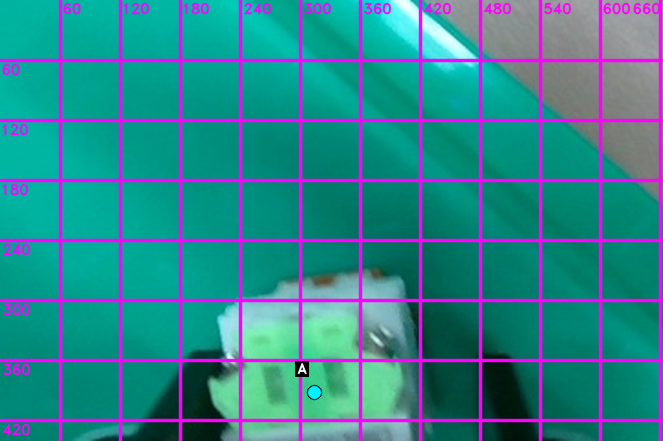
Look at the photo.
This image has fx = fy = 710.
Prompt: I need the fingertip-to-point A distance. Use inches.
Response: Close to 1.5 in.

